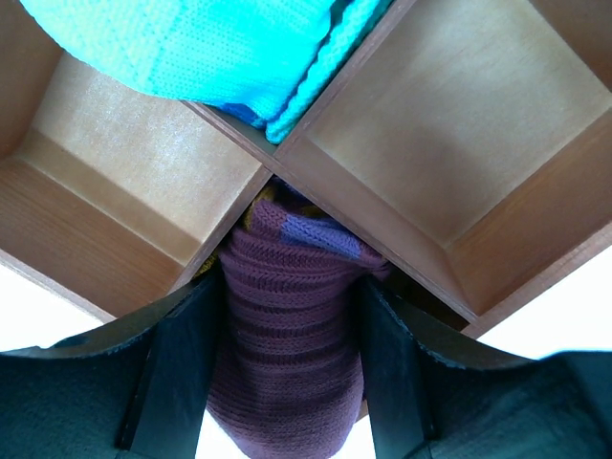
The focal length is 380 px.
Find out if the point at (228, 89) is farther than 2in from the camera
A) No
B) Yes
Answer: B
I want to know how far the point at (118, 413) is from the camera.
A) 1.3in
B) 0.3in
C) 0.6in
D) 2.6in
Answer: D
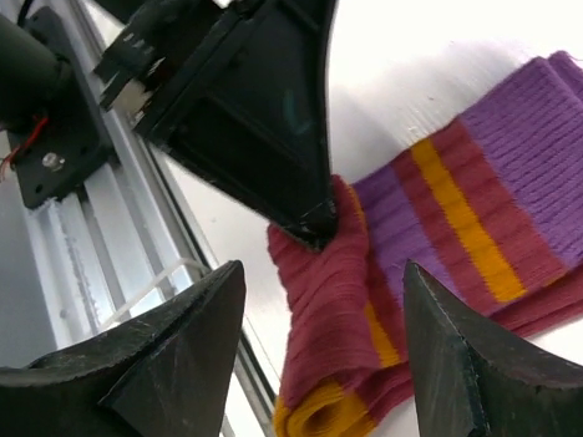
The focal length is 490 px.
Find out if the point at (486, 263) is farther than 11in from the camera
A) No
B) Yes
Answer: A
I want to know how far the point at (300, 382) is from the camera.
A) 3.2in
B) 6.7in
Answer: B
